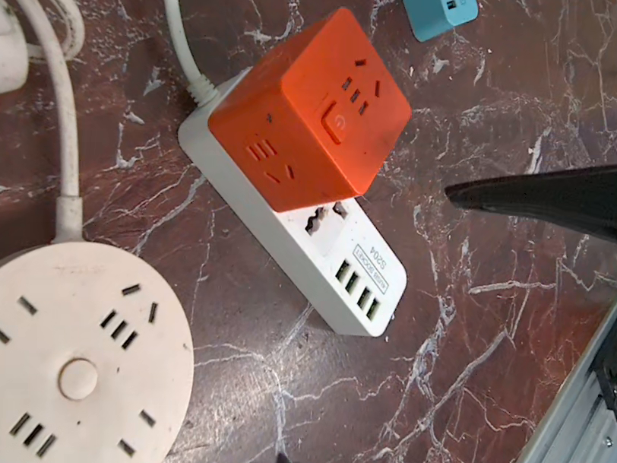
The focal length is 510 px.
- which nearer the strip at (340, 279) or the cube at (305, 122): the cube
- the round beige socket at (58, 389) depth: 191 millimetres
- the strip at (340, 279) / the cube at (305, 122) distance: 114 millimetres
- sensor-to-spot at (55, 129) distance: 222 millimetres
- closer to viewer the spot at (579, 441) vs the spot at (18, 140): the spot at (18, 140)
